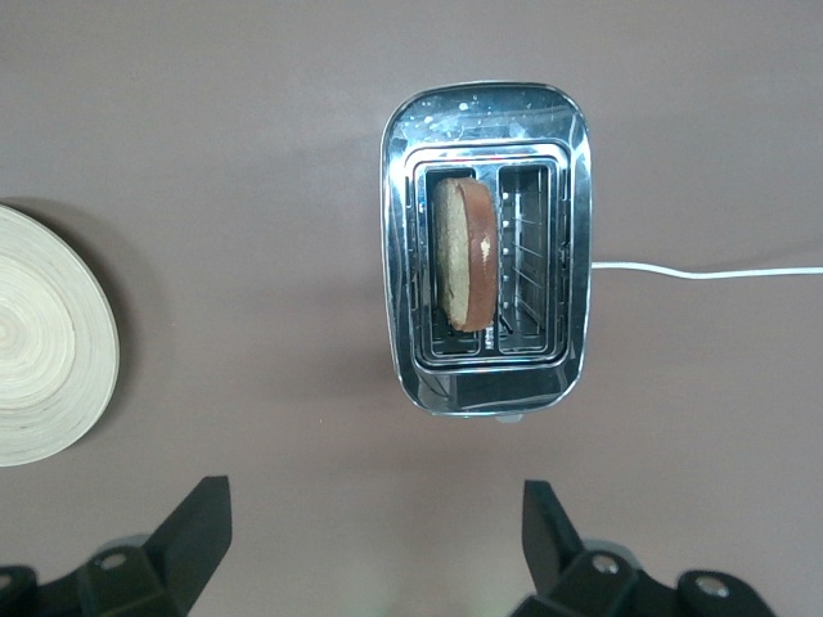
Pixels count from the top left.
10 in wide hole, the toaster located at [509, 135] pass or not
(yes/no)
Yes.
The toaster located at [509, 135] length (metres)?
It's about 0.247 m long.
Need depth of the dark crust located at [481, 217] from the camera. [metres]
Roughly 0.311 m.
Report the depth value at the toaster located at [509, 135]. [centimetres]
The depth is 34.6 cm.
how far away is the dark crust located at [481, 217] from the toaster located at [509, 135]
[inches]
Roughly 3.0 in in a straight line.
